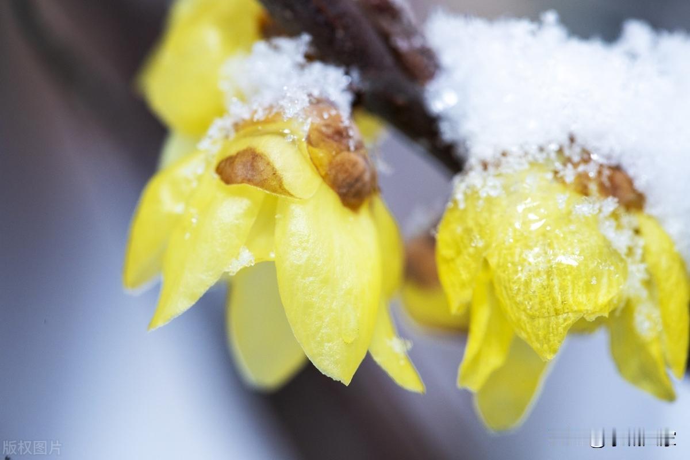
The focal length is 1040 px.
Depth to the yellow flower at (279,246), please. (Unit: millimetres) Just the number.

59

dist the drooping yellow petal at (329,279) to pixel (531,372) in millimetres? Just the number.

15

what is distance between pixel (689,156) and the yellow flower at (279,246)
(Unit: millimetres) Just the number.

27

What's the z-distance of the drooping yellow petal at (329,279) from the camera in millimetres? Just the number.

59

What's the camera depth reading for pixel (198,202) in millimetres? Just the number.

62

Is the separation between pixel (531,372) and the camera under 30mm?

nope

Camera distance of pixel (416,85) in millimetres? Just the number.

69

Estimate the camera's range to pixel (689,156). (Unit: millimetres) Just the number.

66

